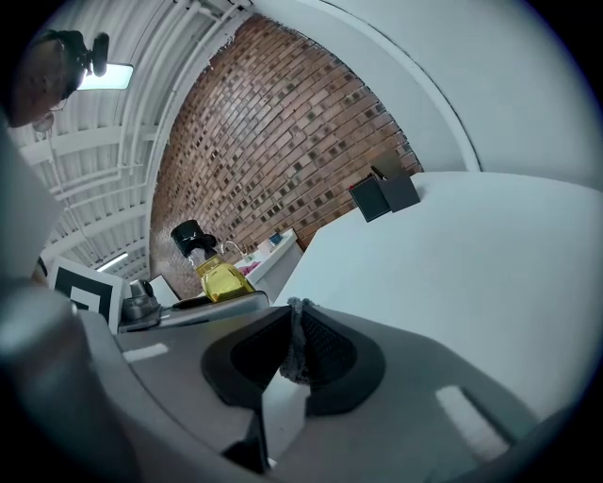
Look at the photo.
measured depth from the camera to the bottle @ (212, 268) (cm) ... 13
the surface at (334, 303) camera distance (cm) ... 21
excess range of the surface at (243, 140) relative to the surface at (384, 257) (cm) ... 57
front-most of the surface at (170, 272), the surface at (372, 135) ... surface at (372, 135)
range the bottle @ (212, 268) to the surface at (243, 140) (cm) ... 98
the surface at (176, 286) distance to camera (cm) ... 259
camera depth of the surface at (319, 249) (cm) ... 48
